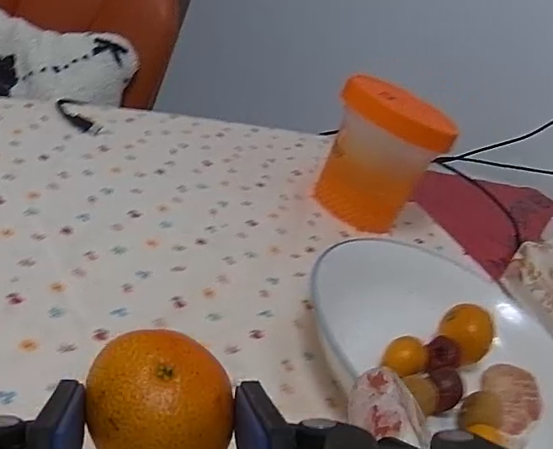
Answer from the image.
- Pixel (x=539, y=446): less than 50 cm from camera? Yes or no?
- Yes
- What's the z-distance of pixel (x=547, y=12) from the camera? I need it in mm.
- Looking through the camera, pixel (x=547, y=12) is about 998 mm away.
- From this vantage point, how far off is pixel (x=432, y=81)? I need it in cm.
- The camera sees pixel (x=432, y=81) at a depth of 120.4 cm.
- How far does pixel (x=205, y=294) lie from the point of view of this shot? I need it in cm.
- Pixel (x=205, y=294) sits 35.5 cm from the camera.
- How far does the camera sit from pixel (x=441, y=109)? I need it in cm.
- Relative to the camera, pixel (x=441, y=109) sits at a depth of 118.7 cm.
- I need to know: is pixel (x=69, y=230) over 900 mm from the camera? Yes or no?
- No
